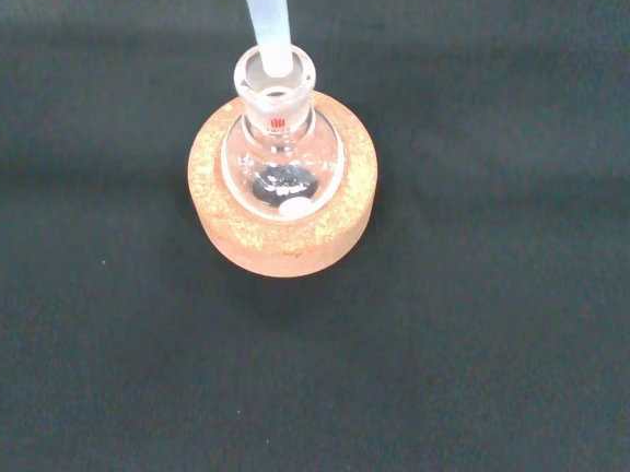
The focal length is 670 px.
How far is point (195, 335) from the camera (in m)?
0.28
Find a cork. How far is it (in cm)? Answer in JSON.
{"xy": [293, 248], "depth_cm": 26.2}
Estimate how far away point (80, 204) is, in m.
0.30
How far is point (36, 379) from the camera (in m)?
0.27
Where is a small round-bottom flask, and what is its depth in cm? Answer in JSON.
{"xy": [283, 160], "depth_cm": 25.4}
